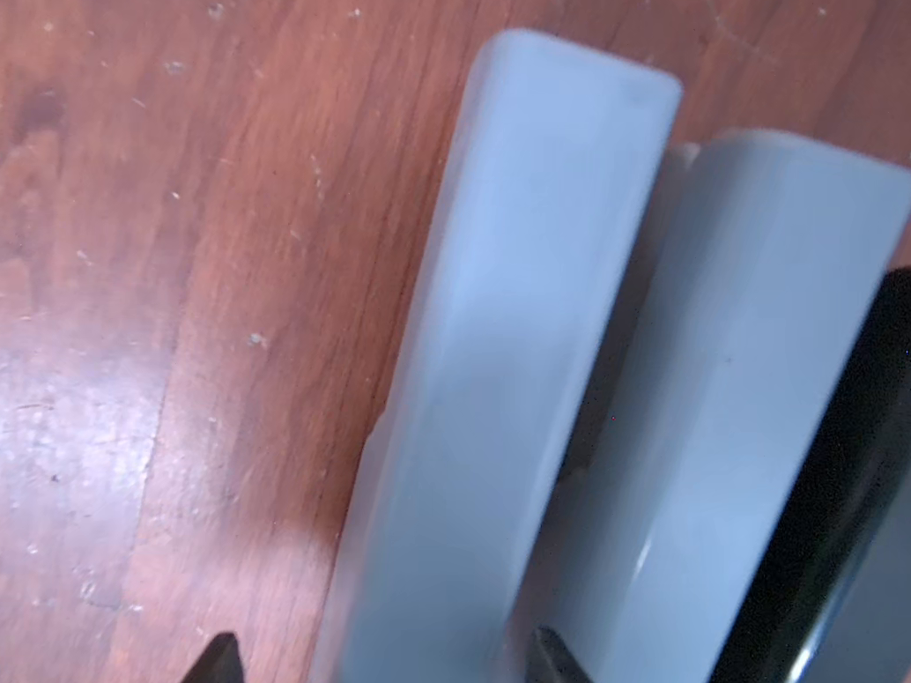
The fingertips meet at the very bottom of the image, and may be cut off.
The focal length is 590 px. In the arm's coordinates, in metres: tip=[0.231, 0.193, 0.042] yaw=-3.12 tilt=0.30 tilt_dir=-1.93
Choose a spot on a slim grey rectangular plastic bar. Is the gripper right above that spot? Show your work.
Slim grey rectangular plastic bar: at (562, 129)
Going straight down, the gripper lands at: (398, 668)
Error right in the image ≈ 0.021 m
Error up in the image ≈ 0.078 m
Image right, in the arm's axes = (cos(yaw), sin(yaw)) = (cos(-3.12), sin(-3.12)) = (-1.000, -0.022)
Image up, in the arm's axes = (-sin(yaw), cos(yaw)) = (0.022, -1.000)
Move = error right × image right + error up × image up = 0.021 × (-1.000, -0.022) + 0.078 × (0.022, -1.000) = (-0.019, -0.078) m
Target = tip + move = (0.231, 0.193) + (-0.019, -0.078) = (0.212, 0.115) m
Length of the move = √((-0.019)² + (-0.078)²) = 0.080 m
Lined up (within 0.02 m)? 0.080 ≥ 0.02, so no
